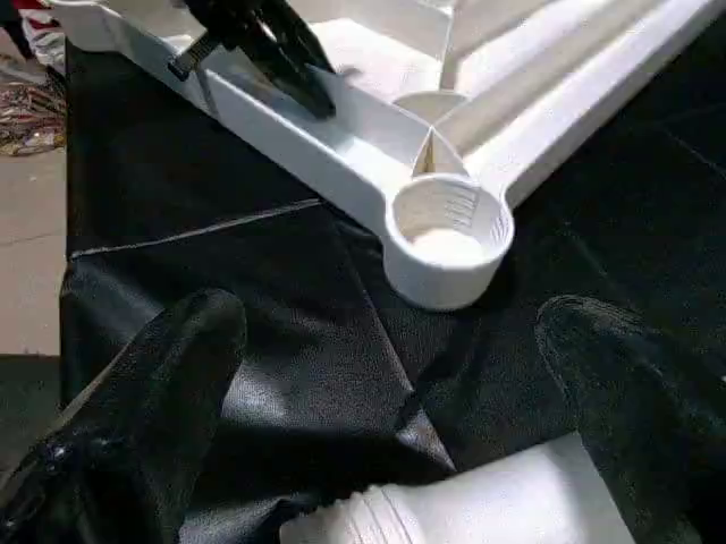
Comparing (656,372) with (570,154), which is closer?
(656,372)

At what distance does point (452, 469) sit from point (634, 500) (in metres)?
0.126

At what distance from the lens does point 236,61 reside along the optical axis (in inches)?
13.26

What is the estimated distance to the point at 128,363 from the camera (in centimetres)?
7.1

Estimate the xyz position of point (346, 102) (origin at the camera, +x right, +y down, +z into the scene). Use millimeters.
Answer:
(-11, -119, 302)

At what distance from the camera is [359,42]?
0.384m

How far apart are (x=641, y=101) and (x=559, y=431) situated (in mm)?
316

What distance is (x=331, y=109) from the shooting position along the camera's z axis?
31.0cm

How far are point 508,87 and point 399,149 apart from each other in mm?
90

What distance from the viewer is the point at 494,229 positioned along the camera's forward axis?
0.226 metres

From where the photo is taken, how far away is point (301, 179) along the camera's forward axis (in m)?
0.289

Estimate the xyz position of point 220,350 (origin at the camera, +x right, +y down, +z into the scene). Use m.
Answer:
(-0.027, 0.014, 0.086)

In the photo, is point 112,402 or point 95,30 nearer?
point 112,402

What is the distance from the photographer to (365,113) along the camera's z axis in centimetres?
29.8

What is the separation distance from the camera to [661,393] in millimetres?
64

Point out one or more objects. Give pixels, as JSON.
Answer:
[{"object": "leg", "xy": [454, 499]}]

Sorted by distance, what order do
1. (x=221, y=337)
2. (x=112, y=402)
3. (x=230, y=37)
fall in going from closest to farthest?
1. (x=112, y=402)
2. (x=221, y=337)
3. (x=230, y=37)

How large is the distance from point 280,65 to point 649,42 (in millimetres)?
296
